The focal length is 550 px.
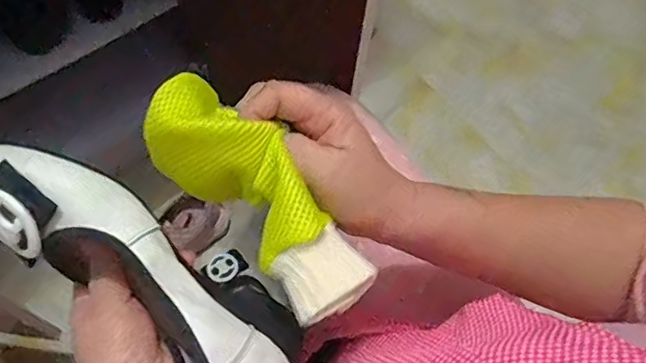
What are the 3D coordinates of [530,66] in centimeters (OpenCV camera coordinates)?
(44.1, -24.4, 116.2)

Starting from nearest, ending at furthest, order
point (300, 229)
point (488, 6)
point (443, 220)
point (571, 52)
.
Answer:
point (300, 229) < point (443, 220) < point (571, 52) < point (488, 6)

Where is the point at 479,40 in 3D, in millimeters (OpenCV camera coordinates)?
(328, -296, 1148)

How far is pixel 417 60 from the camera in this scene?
1176mm

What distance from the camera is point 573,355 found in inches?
9.41

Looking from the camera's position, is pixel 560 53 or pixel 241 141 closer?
pixel 241 141

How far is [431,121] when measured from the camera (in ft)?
3.541

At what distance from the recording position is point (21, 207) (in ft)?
0.968

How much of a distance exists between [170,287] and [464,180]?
87.2 centimetres

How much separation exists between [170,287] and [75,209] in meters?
0.067

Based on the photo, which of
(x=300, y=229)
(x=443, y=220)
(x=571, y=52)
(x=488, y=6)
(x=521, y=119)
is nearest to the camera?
(x=300, y=229)

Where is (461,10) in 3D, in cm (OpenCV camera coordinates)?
(37.3, -46.1, 147.9)

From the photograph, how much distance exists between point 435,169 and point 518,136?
0.573ft

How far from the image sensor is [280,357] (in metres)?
0.325

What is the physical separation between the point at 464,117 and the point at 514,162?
0.133 metres

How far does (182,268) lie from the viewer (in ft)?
1.045

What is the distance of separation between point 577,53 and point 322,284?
1142mm

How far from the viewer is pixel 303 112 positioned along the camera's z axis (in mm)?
309

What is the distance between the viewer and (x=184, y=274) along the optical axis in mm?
319

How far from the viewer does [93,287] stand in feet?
1.114

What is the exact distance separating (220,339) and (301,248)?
0.072 meters

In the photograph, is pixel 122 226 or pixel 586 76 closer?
pixel 122 226

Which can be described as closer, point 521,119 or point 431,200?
point 431,200
